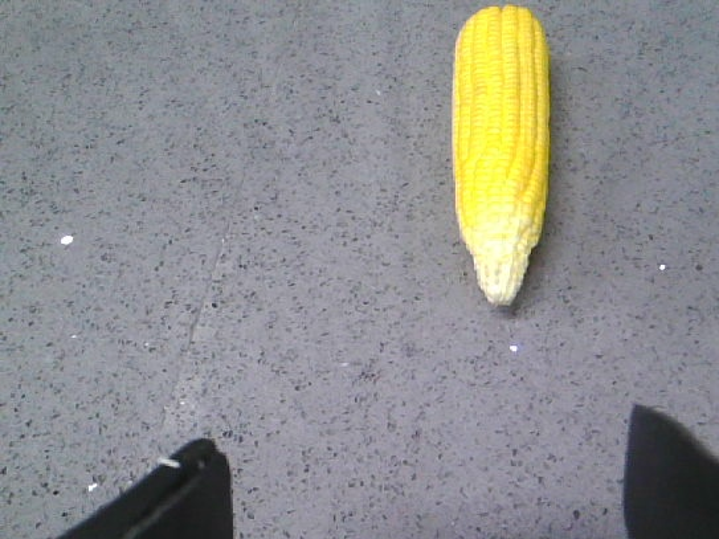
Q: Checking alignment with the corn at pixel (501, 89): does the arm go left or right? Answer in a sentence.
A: In the photo, the corn at pixel (501, 89) is found to the right of the gripper.
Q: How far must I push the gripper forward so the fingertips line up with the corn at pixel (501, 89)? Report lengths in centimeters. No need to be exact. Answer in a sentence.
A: Only counting the approach direction, the corn at pixel (501, 89) is forward of the fingertip plane by 24 cm.
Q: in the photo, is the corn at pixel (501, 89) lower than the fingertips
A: No.
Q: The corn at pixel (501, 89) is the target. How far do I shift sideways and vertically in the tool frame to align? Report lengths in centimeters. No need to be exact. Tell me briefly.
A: It's 4 cm right and 6 cm up.
